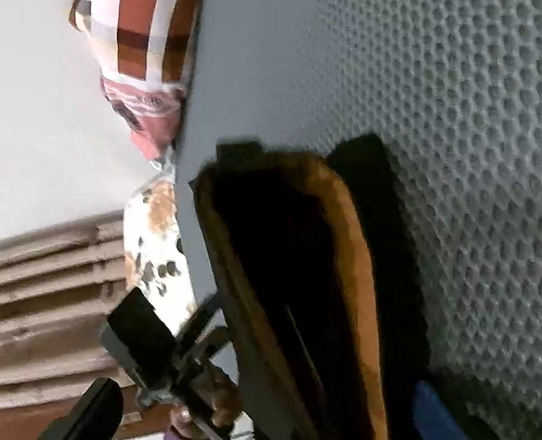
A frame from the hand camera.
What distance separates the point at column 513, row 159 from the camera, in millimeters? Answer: Approximately 68 millimeters.
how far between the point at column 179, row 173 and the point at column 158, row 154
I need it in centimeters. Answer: Somewhere around 9.0 centimeters.
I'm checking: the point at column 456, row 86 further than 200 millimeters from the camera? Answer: No.
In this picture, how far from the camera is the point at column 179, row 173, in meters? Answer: It's about 0.814 meters away.
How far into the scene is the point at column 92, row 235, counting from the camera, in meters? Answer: 1.320 meters or so.
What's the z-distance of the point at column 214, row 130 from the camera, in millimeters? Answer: Roughly 383 millimeters from the viewpoint.
